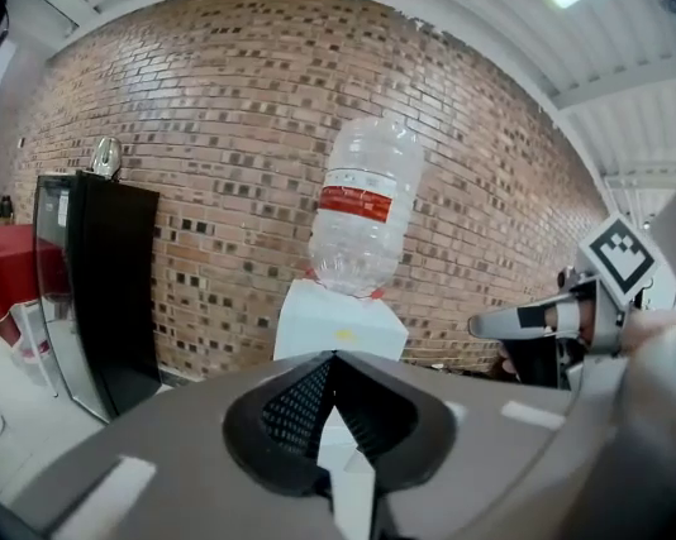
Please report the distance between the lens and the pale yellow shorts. Not in view.
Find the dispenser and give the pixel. <338, 326>
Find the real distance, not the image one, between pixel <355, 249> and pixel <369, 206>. About 9.7cm.
